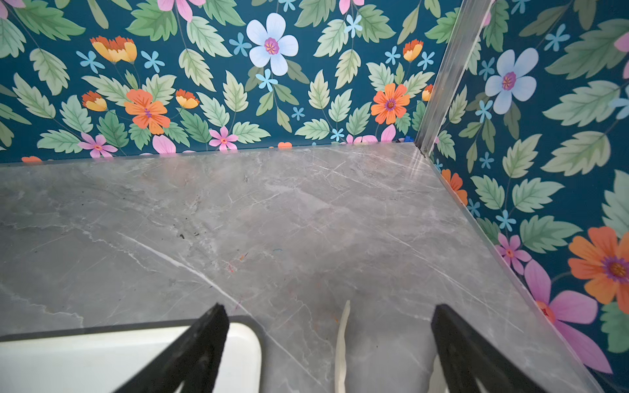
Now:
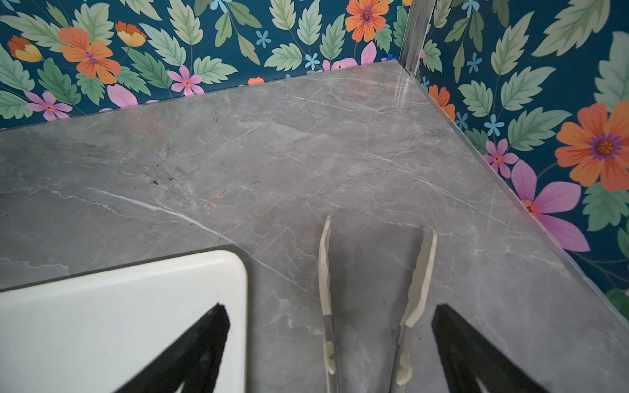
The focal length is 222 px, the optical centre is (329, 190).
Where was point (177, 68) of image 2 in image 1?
[218, 128]
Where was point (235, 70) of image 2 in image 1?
[268, 134]
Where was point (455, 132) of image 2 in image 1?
[469, 222]
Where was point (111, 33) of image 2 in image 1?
[171, 97]
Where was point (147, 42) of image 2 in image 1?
[199, 106]
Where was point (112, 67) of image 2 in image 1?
[163, 121]
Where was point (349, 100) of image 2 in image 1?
[369, 176]
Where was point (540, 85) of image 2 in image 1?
[550, 196]
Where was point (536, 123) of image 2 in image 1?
[548, 230]
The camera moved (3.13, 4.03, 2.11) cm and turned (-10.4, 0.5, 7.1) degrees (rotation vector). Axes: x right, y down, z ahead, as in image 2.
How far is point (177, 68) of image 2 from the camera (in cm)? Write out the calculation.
Match in image 1: (218, 128)
Lens distortion: small, but non-square pixels can throw off triangulation
Depth by eye ≈ 41.6 cm
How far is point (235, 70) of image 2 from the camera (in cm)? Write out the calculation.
Match in image 1: (268, 134)
Lens distortion: small, but non-square pixels can throw off triangulation
Depth by eye ≈ 44.3 cm
